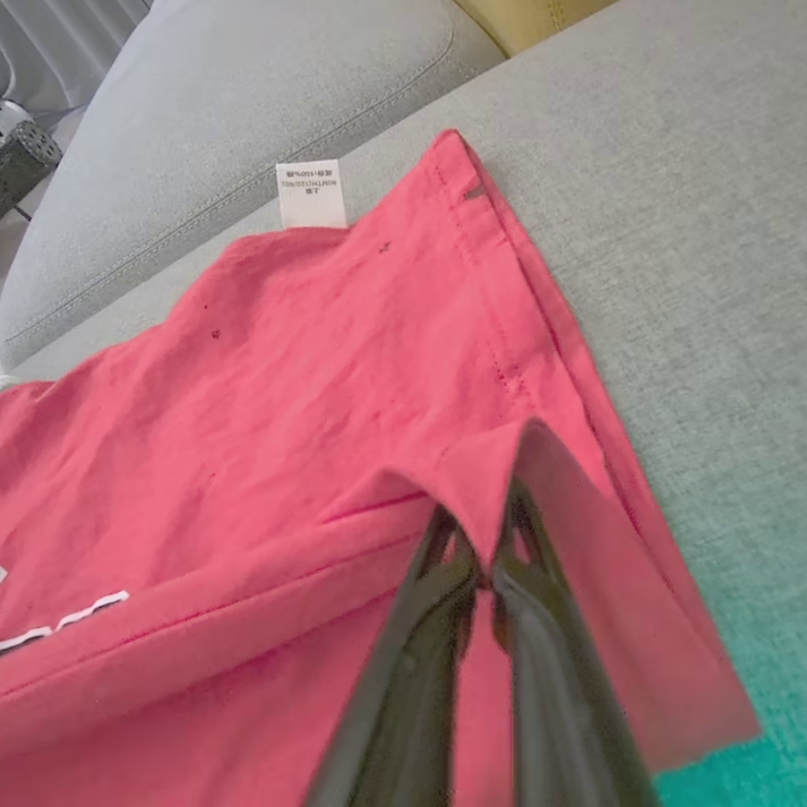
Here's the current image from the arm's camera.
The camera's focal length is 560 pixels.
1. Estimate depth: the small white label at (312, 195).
0.225m
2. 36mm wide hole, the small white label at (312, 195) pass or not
yes
